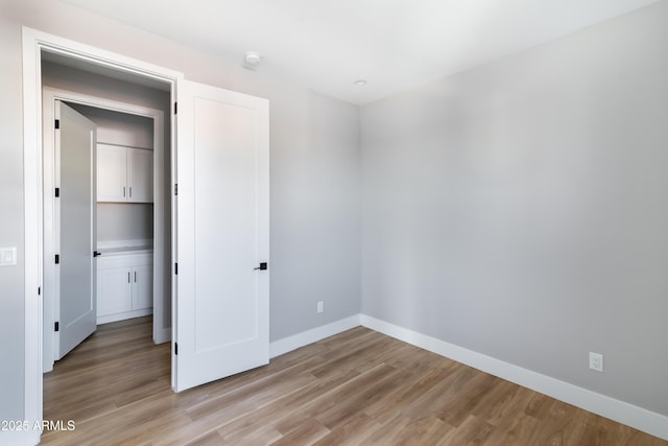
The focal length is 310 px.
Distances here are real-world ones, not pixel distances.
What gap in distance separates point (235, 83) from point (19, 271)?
6.82ft

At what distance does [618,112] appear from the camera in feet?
6.95

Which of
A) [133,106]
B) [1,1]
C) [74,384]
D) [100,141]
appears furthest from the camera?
[100,141]

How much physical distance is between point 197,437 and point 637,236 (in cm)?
314

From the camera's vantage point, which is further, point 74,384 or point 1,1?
point 74,384

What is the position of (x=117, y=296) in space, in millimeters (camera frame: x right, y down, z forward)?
(-2799, 944, 4004)

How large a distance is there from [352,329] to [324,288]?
2.24ft

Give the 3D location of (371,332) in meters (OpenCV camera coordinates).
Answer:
(0.44, 1.31, 3.70)

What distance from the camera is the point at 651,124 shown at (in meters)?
2.00

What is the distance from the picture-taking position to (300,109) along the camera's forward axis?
331 cm

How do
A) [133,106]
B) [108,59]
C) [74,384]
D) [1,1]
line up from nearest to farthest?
1. [1,1]
2. [108,59]
3. [74,384]
4. [133,106]

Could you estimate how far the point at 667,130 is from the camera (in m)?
1.94

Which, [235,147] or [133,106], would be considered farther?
[133,106]

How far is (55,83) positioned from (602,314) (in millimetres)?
4821

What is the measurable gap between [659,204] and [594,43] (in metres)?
1.20

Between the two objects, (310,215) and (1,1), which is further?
(310,215)

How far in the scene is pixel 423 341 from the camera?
129 inches

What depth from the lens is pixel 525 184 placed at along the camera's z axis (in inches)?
100

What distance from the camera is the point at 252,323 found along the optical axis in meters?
2.81

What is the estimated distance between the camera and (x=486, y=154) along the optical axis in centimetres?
277

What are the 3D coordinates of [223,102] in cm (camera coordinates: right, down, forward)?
(-93, -101, 262)

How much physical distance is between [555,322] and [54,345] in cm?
434

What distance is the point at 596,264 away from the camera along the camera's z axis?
87.0 inches
